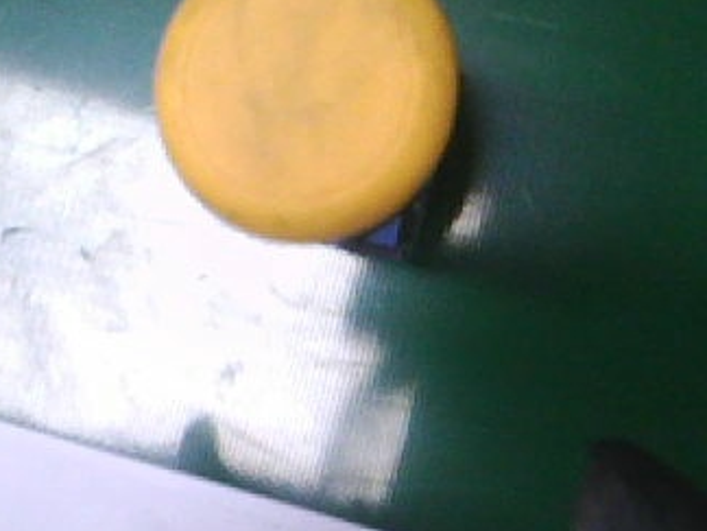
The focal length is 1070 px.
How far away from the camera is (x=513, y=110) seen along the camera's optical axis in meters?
0.203

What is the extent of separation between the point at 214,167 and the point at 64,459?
18.3 centimetres

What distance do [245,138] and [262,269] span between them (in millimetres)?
84

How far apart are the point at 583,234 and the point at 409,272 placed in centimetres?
3.2

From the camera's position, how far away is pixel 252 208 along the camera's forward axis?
0.414ft

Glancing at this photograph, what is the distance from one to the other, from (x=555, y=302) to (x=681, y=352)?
0.075ft

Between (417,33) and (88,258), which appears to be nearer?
(417,33)

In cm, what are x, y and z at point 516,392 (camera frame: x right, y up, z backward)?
(2.9, -2.3, -20.3)

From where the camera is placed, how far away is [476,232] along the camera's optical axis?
0.669ft

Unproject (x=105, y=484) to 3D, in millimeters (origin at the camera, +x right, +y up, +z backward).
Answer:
(-66, -59, -285)

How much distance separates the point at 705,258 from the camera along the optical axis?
0.200 meters

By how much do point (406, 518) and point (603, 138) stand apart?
7.8 cm

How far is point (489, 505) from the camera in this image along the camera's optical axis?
203 mm

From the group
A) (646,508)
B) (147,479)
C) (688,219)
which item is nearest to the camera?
(646,508)

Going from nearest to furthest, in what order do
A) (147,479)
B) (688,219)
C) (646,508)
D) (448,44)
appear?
(646,508)
(448,44)
(688,219)
(147,479)

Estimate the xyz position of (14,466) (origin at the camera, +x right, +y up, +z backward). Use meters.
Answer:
(-0.093, -0.055, -0.287)

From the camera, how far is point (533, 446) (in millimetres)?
202

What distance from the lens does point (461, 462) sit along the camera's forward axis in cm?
20.4

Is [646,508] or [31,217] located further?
[31,217]

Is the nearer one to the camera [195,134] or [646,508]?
[646,508]

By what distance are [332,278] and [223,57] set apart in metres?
0.086

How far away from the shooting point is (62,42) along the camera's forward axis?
212 millimetres

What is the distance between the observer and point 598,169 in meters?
0.202
